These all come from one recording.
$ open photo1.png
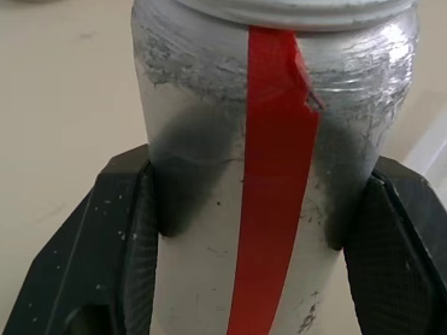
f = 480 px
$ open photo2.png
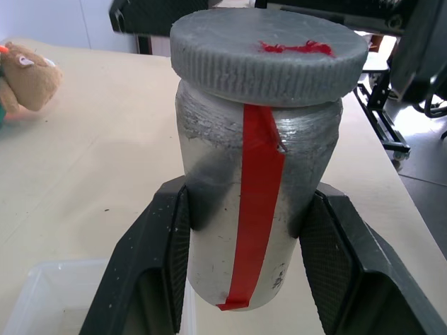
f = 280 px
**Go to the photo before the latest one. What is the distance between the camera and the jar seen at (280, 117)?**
Maybe 6.3 cm.

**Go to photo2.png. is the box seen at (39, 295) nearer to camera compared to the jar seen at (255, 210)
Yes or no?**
No

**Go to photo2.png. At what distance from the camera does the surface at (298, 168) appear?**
The depth is 6.7 cm.

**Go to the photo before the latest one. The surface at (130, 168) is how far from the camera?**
It's about 8.2 cm away.

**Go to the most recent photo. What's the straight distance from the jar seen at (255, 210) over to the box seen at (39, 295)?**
18.7 cm

